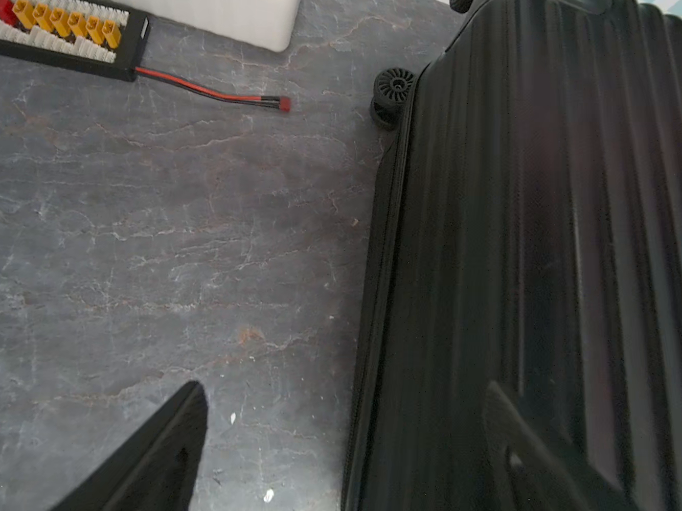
<question>Is the connector board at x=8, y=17 to the gripper's left or to its right?
1. left
2. right</question>
<answer>1. left</answer>
<question>Along the tool's pointing axis, how far past the tip is the connector board?
1. 8.0 centimetres
2. 14.8 centimetres
3. 27.3 centimetres</question>
<answer>3. 27.3 centimetres</answer>
<question>From the gripper's perspective, how far above or below its aim is the connector board?
1. down: 9.3 centimetres
2. up: 9.3 centimetres</question>
<answer>2. up: 9.3 centimetres</answer>
